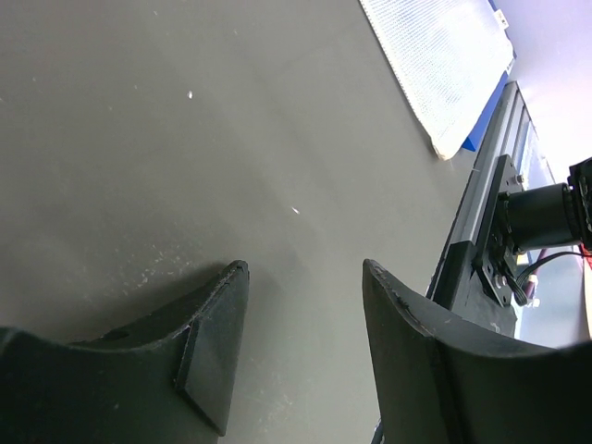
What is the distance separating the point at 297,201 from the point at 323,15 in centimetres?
13.2

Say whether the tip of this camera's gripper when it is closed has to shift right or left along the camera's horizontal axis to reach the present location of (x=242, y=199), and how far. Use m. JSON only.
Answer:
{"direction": "left", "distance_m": 0.027}

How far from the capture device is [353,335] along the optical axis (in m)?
0.200

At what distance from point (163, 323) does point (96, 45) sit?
10.6 cm

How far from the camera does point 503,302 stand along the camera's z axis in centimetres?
34.2

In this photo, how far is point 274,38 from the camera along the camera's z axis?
0.195 metres

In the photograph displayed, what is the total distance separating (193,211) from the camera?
5.69 inches

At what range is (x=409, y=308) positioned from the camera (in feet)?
0.305

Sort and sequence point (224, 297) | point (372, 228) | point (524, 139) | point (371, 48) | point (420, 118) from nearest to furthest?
point (224, 297)
point (372, 228)
point (371, 48)
point (420, 118)
point (524, 139)

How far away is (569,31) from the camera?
0.507 meters

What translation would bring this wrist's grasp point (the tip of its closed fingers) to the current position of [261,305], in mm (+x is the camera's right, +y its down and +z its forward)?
(-18, 18, 11)

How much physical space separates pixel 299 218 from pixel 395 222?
93 mm

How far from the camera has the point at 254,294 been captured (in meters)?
0.158

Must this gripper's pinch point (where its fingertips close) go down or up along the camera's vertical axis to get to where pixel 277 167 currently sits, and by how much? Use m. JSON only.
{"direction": "up", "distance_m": 0.047}

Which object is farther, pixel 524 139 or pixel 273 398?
pixel 524 139

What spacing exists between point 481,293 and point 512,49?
374 mm

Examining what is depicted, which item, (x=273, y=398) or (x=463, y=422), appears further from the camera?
(x=273, y=398)

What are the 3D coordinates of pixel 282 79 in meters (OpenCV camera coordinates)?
(-0.010, -0.078, 0.195)

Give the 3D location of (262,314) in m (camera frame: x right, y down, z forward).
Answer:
(-0.017, 0.041, 0.159)

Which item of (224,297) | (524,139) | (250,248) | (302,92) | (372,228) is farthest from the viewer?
(524,139)

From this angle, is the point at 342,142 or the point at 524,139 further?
the point at 524,139

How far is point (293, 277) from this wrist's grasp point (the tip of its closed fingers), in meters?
0.028

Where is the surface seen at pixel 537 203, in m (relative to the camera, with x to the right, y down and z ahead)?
(0.233, -0.018, 0.351)

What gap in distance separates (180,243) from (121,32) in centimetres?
8.3

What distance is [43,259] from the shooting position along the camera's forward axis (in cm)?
10.7

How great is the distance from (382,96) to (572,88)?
466mm

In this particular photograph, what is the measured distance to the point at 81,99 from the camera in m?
0.122
